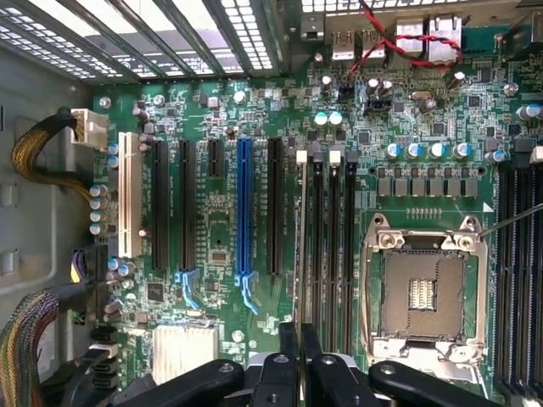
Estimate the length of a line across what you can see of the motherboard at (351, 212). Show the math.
True size ≈ 27.8 cm
Opposite edges: (92, 211), (512, 214)
Apparent size = √((512 - 92)² + (214 - 211)²) = 420 px
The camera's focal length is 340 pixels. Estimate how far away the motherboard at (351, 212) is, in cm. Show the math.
Depth = focal length · true size / apparent size = 340 · 27.8 / 420 = 22.5 cm
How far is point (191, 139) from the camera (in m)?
0.23
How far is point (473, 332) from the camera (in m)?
0.21
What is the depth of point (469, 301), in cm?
21.0
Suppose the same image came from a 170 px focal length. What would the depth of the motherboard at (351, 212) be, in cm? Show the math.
Depth = focal length · true size / apparent size = 170 · 27.8 / 420 = 11.3 cm
